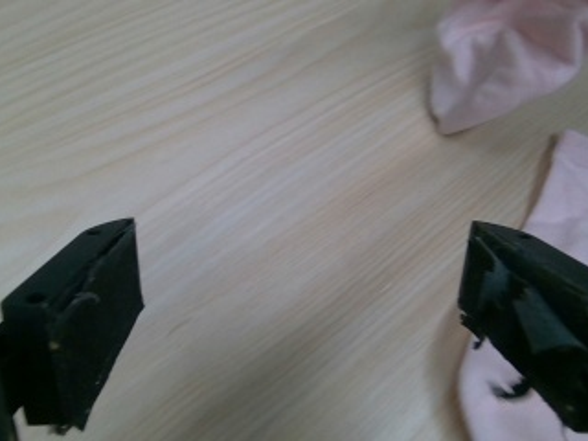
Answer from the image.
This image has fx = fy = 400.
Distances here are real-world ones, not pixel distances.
Euclidean distance the spot at pixel (258, 243) to the spot at pixel (50, 105): 108 millimetres.
depth reading for the spot at pixel (258, 243): 152 millimetres.
the spot at pixel (74, 410) observed depth: 63 millimetres.
Euclidean the spot at pixel (517, 52)–the spot at pixel (54, 114): 189 millimetres.
the spot at pixel (517, 52) depth from viewpoint: 161 millimetres.
the spot at pixel (15, 223) / the spot at pixel (522, 350) distance: 158 millimetres.
distance camera to the spot at pixel (522, 350): 75 millimetres.
